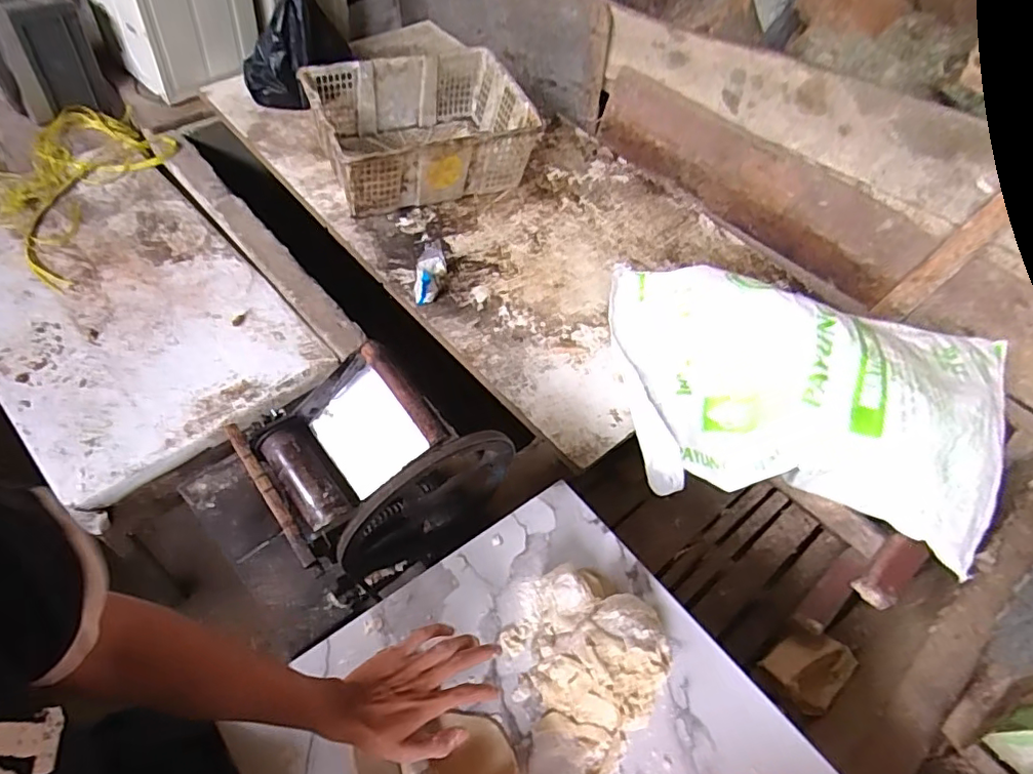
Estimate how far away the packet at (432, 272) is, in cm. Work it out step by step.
Endpoints: (435, 239), (428, 304)
True size: about 13.3 cm
Apparent size = sqrt((435 - 428)^2 + (304 - 239)^2) = 65 px
Focal length: about 570 px
Distance from the camera = focal length * true size / apparent size = 570 * 13.3 / 65 = 116.6 cm
